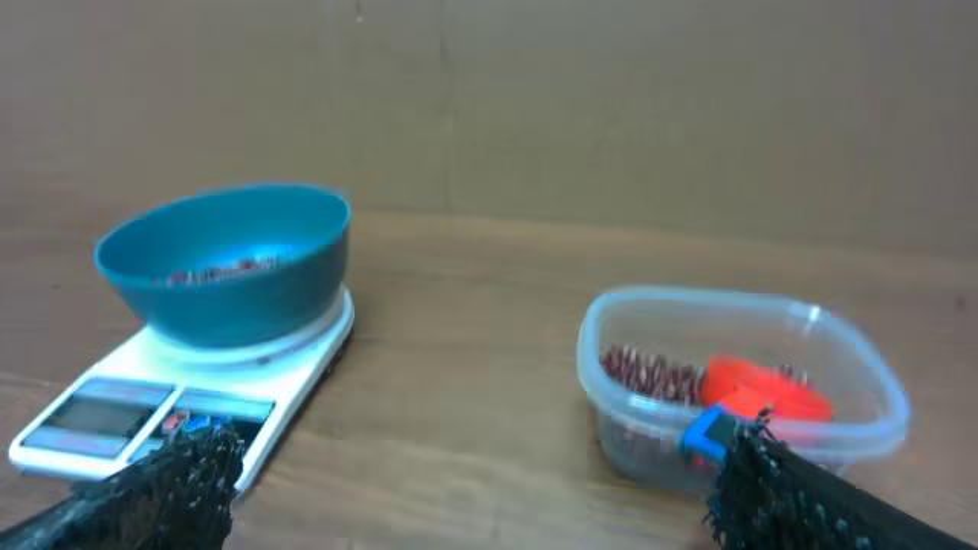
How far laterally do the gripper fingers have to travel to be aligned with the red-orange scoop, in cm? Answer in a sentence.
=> The arm's lateral step to align the jaws with the red-orange scoop is 12.6 centimetres right.
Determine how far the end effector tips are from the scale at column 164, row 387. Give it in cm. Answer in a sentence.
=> The distance separating the scale from the fingertips is 32.2 centimetres.
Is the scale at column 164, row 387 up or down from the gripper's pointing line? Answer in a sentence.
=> In the gripper frame, the vertical direction toward the scale at column 164, row 387 is down.
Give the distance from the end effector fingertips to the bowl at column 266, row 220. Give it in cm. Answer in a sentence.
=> Distance from the claw tips to the bowl at column 266, row 220 is estimated at 39.9 centimetres.
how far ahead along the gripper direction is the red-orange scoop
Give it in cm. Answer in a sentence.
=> The red-orange scoop lies ahead of the gripper tips, along the gripper axis, by 12.5 centimetres.
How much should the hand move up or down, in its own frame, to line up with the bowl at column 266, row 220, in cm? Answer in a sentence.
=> The up/down offset of the bowl at column 266, row 220 from the tool axis, in the gripper's frame, is 6.8 centimetres down.
